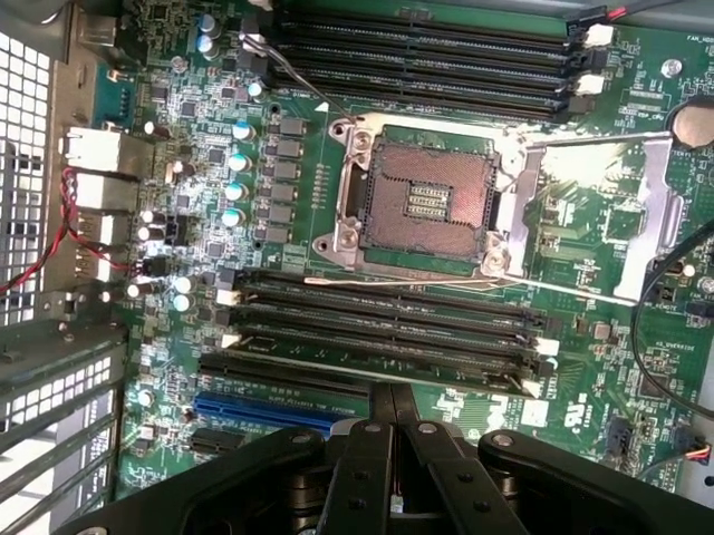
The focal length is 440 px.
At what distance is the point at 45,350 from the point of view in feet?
0.614

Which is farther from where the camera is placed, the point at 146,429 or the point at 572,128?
the point at 146,429

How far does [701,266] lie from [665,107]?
0.246ft

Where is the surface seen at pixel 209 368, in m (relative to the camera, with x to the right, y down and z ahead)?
(-0.073, 0.047, 0.217)

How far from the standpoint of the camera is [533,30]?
0.197 meters

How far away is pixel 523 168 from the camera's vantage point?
0.657 ft

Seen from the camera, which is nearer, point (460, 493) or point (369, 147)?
point (460, 493)

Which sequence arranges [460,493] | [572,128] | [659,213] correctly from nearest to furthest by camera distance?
[460,493]
[659,213]
[572,128]

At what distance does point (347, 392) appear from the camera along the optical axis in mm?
215

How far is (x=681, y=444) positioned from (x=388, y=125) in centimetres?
20.8

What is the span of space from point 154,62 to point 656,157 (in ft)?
0.731

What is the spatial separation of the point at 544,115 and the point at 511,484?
164 millimetres

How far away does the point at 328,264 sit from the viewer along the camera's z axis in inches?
8.50

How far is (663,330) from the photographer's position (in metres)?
0.205

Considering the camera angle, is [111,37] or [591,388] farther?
[591,388]

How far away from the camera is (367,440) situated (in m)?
0.105

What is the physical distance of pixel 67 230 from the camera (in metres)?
0.200

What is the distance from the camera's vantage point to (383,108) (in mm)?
208

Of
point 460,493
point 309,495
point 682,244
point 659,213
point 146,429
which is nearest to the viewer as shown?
point 460,493

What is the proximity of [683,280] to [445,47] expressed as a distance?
0.154m

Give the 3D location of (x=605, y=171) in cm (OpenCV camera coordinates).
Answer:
(11.6, -4.7, 20.2)

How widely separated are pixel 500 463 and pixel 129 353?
0.200m

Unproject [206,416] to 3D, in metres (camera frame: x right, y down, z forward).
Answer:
(-0.078, 0.076, 0.229)
